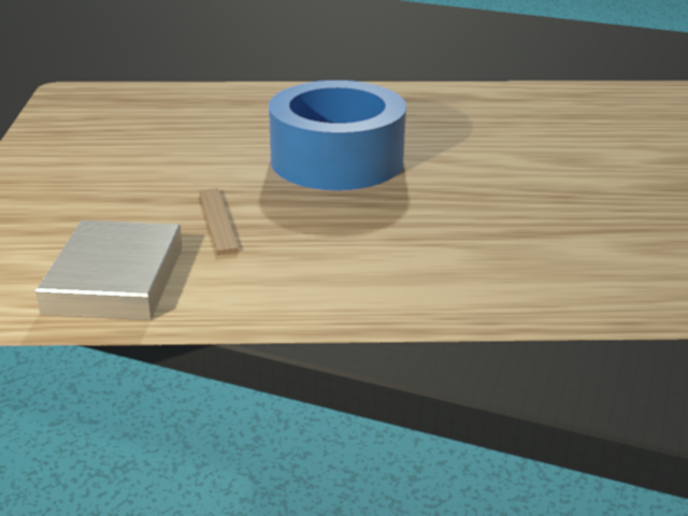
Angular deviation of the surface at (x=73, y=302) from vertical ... 0°
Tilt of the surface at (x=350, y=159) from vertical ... 0°
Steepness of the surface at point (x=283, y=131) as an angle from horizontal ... 90°
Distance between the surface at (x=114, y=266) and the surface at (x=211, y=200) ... 127mm
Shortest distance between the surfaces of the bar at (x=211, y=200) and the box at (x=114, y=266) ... 22mm
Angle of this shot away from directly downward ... 59°
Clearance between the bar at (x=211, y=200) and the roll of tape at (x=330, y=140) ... 53mm
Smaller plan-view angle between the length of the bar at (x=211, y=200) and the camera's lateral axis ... 75°
